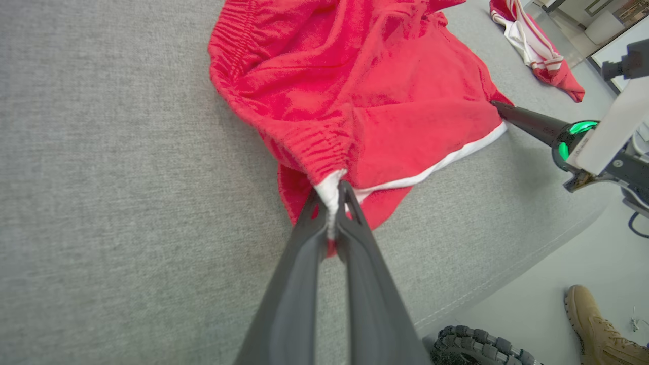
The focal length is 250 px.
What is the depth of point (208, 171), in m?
0.122
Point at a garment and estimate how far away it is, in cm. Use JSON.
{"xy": [524, 34], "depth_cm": 40.2}
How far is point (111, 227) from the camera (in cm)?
10.0
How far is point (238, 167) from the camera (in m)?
0.129
